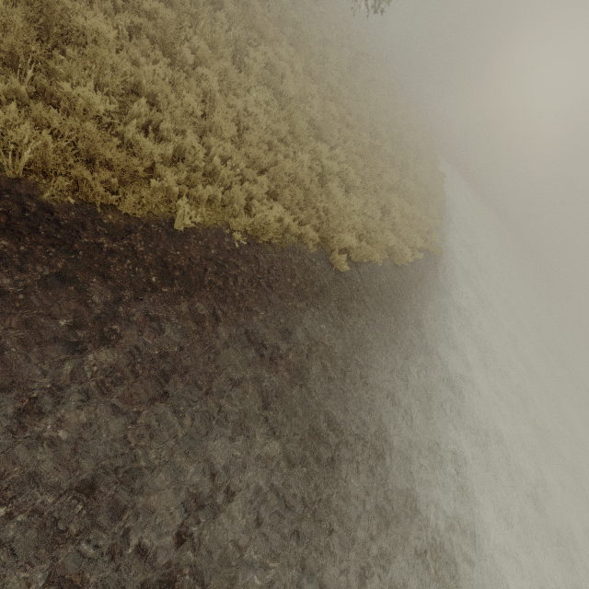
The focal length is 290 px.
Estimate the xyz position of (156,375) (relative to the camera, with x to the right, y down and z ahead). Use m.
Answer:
(-1.79, 1.05, 3.82)

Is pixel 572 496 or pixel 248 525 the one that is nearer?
pixel 248 525

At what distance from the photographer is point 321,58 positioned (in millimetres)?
15133

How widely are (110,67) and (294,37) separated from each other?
11.9m

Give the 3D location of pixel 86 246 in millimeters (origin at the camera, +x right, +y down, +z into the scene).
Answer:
(-2759, -640, 3898)

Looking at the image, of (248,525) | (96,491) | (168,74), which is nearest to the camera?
(96,491)

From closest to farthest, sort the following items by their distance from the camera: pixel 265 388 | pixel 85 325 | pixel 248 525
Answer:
1. pixel 85 325
2. pixel 248 525
3. pixel 265 388

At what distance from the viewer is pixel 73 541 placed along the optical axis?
2752mm

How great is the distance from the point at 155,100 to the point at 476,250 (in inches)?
951

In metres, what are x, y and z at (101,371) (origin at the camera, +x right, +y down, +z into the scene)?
(-2.26, 0.90, 3.45)

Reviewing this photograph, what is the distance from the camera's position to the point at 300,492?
14.6 feet

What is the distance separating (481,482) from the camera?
827cm

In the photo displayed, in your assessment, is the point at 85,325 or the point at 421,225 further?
the point at 421,225

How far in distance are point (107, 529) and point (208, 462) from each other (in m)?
1.16

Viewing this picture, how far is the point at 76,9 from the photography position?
16.0 feet

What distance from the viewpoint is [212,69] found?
707cm

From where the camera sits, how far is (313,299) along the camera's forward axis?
663 centimetres

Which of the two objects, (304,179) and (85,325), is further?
(304,179)

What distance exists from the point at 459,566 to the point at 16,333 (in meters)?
8.82

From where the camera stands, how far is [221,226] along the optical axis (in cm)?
568

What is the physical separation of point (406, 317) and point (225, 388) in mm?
6869

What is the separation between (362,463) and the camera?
5543 mm

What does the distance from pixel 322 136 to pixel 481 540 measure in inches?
481
